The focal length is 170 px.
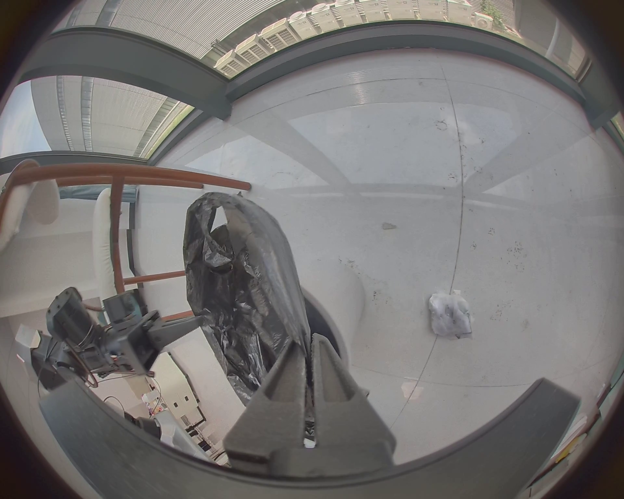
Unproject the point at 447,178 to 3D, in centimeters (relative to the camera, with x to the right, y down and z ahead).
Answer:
(29.8, -15.8, 29.1)

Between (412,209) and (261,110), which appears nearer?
(412,209)

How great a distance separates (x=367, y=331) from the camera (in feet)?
1.320

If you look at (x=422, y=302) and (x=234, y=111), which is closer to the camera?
(x=422, y=302)

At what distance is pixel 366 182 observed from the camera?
37.4 centimetres

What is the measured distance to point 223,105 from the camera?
517 mm

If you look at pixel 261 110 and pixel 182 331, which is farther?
pixel 261 110

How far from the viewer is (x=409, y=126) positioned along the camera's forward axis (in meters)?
0.311

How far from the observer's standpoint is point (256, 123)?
1.656 ft

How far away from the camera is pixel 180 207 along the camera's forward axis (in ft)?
2.637

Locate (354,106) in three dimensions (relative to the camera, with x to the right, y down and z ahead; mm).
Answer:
(115, -383, 359)

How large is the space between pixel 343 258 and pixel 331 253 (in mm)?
35

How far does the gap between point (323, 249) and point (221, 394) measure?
4.369 feet

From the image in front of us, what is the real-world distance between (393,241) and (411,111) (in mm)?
327

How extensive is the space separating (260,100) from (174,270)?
1094 millimetres

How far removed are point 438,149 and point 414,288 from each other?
0.322 meters

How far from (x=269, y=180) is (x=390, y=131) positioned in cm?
36.5

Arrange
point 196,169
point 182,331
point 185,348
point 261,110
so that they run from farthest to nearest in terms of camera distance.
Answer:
point 185,348 > point 196,169 > point 261,110 > point 182,331

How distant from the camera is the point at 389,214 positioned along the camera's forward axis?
1.175ft

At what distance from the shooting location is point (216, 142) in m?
0.613

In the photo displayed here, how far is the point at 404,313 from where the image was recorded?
1.176 feet

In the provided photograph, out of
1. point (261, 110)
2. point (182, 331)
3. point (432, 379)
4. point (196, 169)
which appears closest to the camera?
point (182, 331)

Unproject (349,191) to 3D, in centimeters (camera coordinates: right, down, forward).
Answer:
(9.4, -14.2, 39.3)
